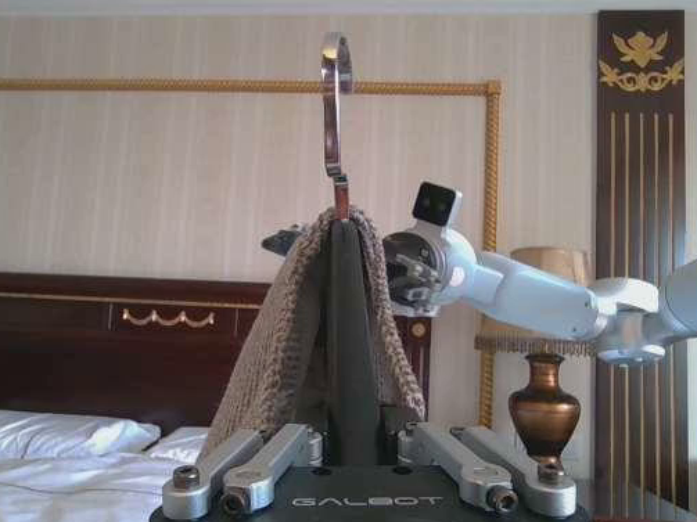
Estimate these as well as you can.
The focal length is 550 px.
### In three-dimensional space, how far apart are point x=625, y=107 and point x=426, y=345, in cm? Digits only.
114.5

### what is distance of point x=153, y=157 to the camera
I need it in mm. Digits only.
2137

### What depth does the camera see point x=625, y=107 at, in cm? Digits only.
207.6

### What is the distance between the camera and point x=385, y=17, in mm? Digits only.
2195

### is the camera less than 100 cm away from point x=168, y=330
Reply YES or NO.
NO

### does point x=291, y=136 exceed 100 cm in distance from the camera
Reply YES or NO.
YES

